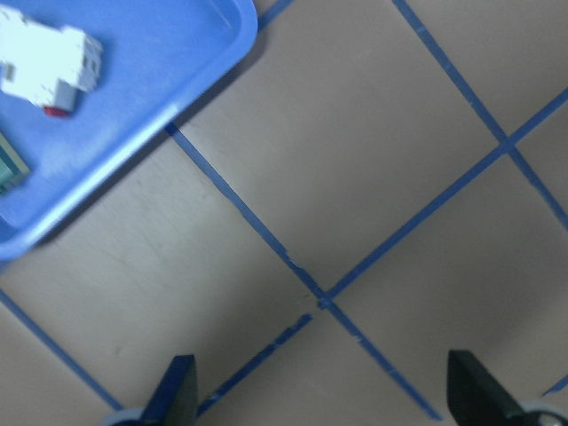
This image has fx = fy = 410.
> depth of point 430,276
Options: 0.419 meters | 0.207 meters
0.419 meters
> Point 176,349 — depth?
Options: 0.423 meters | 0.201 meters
0.423 meters
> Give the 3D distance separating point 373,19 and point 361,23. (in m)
0.011 meters
